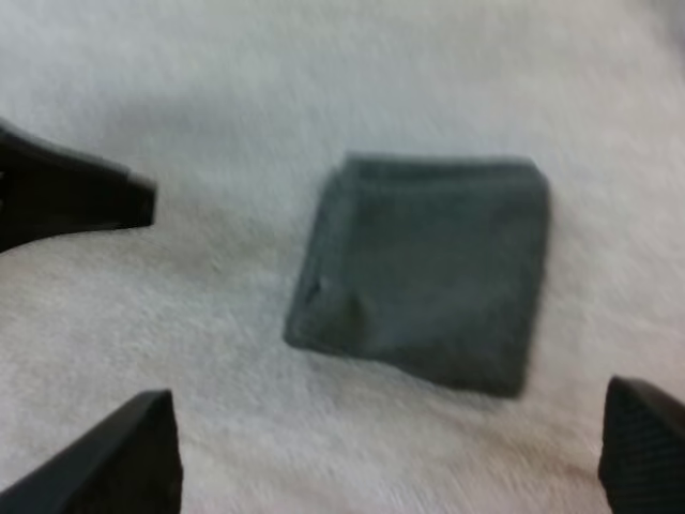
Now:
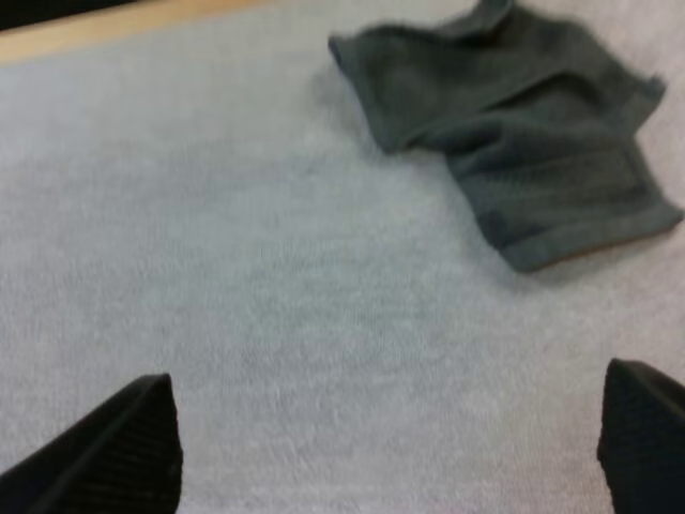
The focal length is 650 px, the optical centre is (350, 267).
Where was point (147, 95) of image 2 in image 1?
out of view
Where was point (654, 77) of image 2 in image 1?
out of view
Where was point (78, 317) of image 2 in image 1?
[316, 144]
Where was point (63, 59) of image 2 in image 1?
out of view
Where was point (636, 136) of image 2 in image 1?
out of view
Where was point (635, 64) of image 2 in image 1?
out of view
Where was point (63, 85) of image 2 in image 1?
out of view
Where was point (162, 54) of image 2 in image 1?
out of view
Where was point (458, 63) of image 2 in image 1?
out of view
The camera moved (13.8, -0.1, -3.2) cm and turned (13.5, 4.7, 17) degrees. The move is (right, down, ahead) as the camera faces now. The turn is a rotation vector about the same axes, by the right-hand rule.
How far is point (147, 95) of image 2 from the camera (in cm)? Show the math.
Same point in image 1: out of view, so can't triangulate
Depth ≈ 59.7 cm
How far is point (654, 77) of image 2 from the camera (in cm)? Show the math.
Same point in image 1: out of view, so can't triangulate
Depth ≈ 45.5 cm
